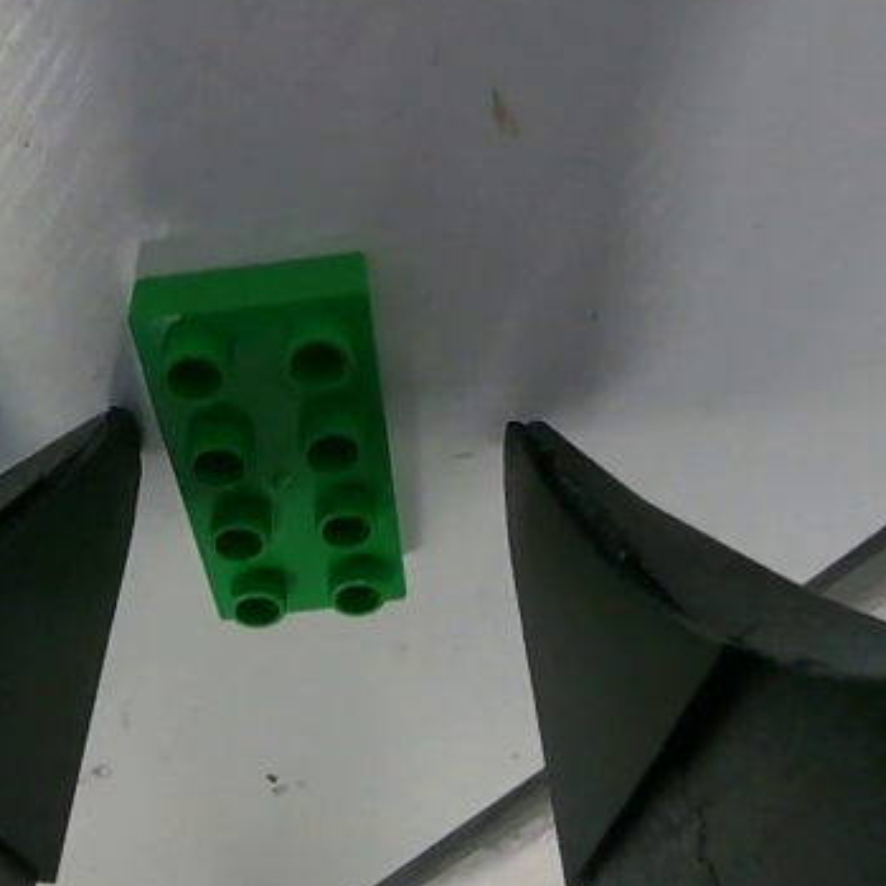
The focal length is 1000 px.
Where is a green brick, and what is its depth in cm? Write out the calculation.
Pixel: (272, 437)
Edge pixels: (169, 455), (385, 429)
Apparent size = √((385 - 169)² + (455 - 429)²) = 218 px
Actual size ≈ 3.1 cm
Depth = focal length × actual size / apparent size = 1000 × 3.1 / 218 = 14.2 cm
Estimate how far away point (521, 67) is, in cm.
11.9
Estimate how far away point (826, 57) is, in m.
0.120
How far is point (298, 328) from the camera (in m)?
0.127
